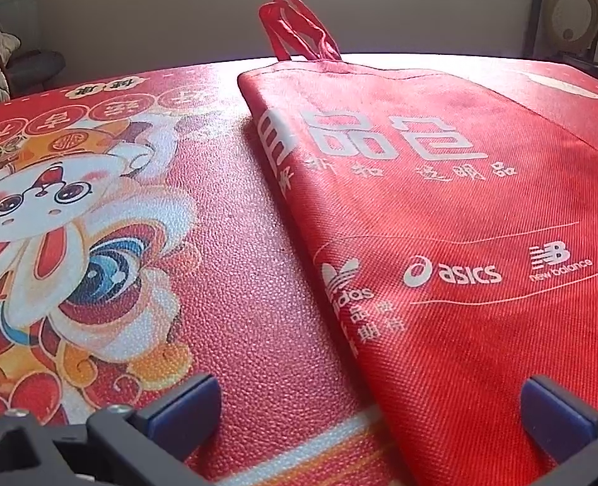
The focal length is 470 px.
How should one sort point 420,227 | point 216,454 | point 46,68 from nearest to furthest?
point 216,454 → point 420,227 → point 46,68

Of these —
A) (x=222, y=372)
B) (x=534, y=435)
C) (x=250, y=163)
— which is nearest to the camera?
(x=534, y=435)

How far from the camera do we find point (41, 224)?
25.5 cm

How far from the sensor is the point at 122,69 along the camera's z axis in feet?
3.745

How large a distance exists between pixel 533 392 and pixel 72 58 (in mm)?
1286

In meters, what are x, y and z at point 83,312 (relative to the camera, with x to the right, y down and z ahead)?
(-0.096, 0.029, 0.192)

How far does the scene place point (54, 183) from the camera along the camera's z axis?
0.299 m

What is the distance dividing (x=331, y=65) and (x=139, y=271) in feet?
0.888

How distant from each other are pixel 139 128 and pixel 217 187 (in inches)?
5.52

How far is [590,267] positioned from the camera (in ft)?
0.625

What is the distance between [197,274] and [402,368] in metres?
0.109

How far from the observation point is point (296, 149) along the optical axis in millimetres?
257

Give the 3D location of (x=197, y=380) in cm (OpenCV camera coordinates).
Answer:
(-3.0, 3.9, 13.2)

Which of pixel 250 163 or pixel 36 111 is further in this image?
pixel 36 111

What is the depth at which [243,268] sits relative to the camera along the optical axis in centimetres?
21.6

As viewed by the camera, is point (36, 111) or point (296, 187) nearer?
point (296, 187)

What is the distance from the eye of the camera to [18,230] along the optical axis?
251 mm

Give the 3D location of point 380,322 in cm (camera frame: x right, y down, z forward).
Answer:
(2.7, 2.7, 15.7)

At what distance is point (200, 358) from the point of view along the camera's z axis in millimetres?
171

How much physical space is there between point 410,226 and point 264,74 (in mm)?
215

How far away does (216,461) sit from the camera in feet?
0.441

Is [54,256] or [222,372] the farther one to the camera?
[54,256]

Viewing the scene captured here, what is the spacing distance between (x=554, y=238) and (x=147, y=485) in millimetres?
214
